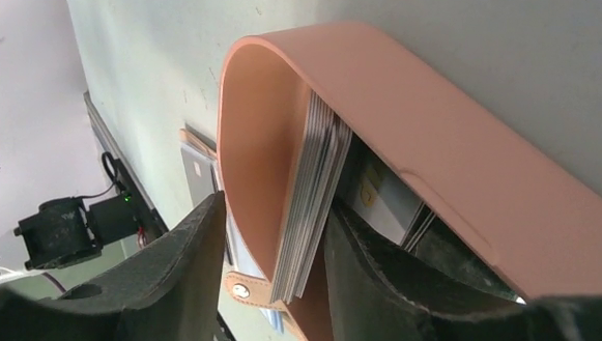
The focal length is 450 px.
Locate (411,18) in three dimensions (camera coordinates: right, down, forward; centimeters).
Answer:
(3.3, -4.6, 13.5)

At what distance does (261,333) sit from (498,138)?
29.6 centimetres

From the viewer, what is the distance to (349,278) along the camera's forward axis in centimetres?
9.7

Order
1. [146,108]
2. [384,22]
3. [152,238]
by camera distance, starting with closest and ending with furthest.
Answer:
[384,22], [146,108], [152,238]

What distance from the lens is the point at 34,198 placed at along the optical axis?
87.7cm

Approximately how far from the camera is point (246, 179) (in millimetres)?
185

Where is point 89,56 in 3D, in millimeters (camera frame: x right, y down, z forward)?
(-314, -169, 638)

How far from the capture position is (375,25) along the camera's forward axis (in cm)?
14.8

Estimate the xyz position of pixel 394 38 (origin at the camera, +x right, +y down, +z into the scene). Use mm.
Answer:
(30, -42, 143)

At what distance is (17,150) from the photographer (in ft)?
2.635

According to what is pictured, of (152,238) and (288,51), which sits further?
(152,238)

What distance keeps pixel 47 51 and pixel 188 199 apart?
0.515 meters

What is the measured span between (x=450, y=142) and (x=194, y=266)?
63 millimetres

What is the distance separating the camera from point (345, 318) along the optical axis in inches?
3.97

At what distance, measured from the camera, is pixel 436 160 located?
98mm

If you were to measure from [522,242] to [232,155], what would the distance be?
0.378 ft

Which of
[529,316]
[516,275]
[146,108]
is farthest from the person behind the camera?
[146,108]

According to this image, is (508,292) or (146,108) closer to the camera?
(508,292)

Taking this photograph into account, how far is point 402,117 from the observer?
106 mm

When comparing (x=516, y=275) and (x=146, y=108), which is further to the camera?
(x=146, y=108)

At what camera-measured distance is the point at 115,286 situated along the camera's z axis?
2.91 inches

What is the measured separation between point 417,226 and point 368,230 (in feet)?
0.091

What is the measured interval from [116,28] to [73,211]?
0.875ft
